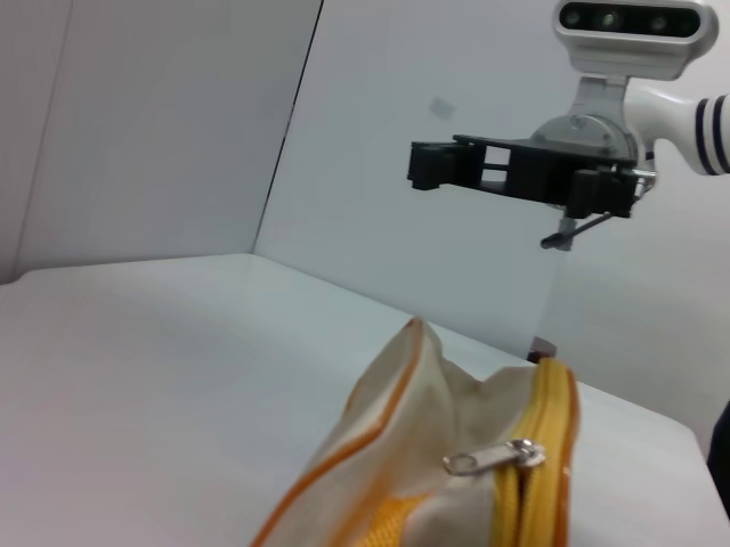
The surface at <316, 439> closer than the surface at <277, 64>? Yes.
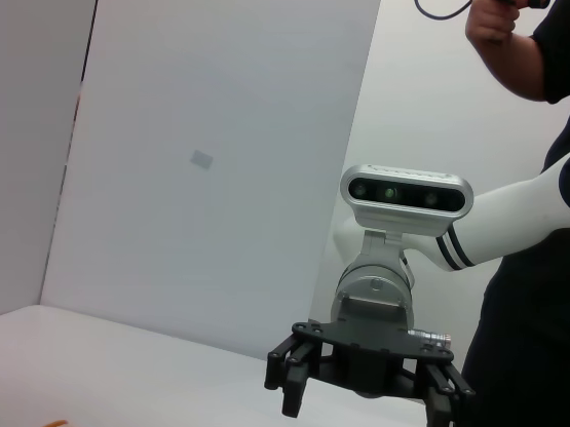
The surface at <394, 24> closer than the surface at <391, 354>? No.
